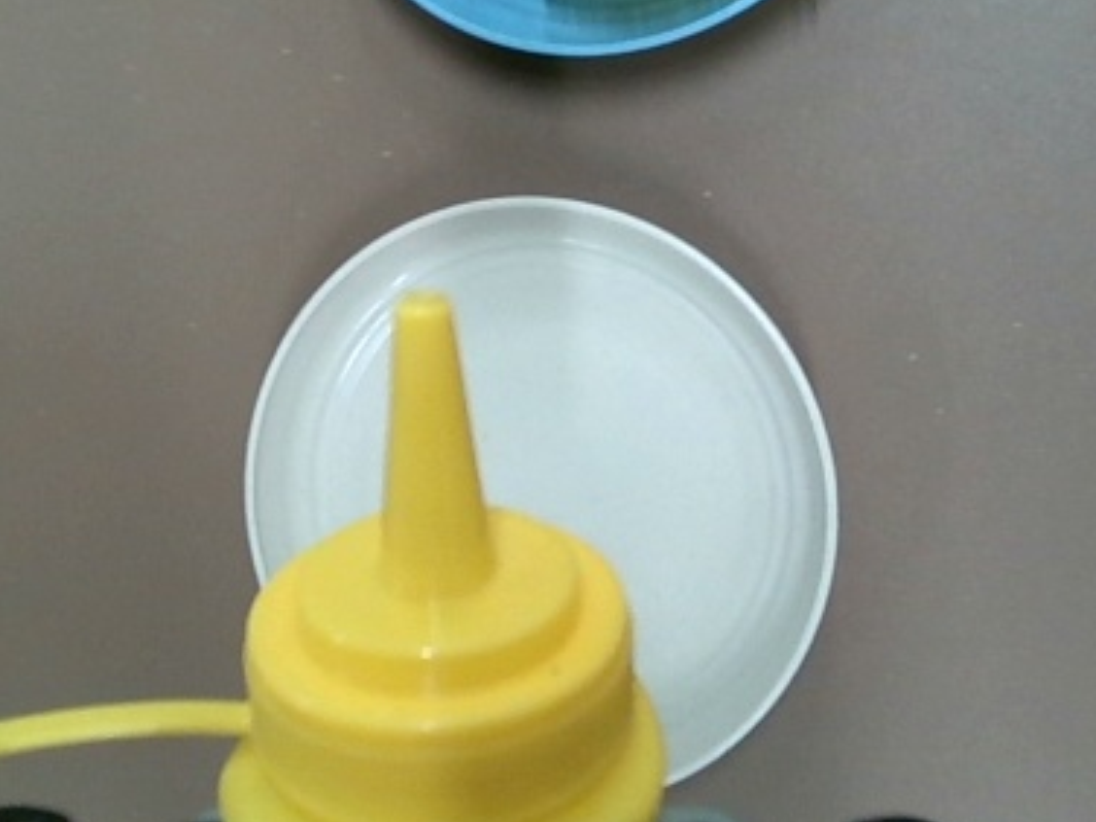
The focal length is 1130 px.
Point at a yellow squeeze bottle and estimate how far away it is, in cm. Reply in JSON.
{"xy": [444, 785], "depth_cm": 9.6}
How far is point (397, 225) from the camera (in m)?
0.396
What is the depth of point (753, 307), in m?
0.339
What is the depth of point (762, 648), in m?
0.354
